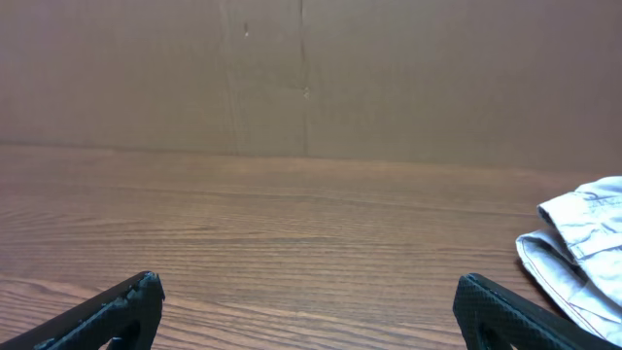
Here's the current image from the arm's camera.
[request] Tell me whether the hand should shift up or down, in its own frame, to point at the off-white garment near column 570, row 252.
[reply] down
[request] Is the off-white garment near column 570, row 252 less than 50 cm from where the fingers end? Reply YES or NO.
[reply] YES
